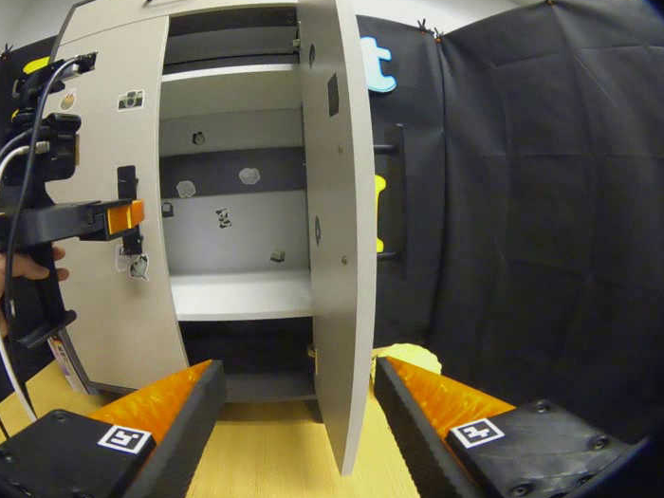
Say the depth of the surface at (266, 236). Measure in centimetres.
72.0cm
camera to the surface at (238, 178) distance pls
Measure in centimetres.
67.2cm
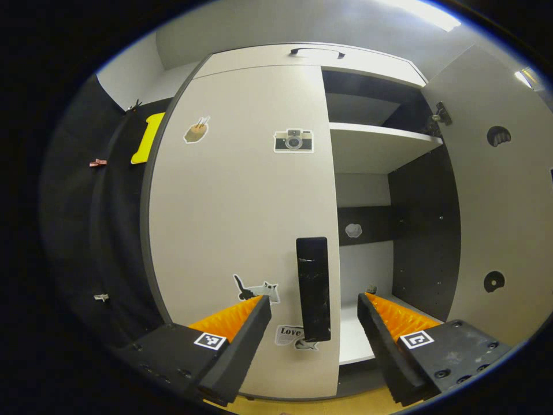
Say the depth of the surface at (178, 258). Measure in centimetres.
21.4cm
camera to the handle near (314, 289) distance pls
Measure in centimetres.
16.2cm
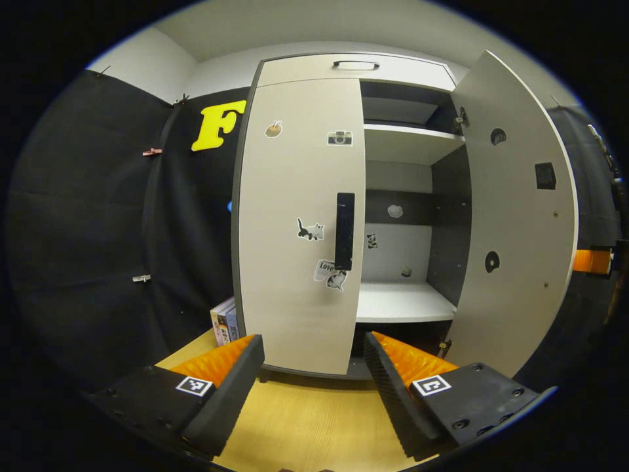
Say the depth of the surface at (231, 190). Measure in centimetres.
83.8cm
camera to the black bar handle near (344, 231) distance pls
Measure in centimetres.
35.2cm
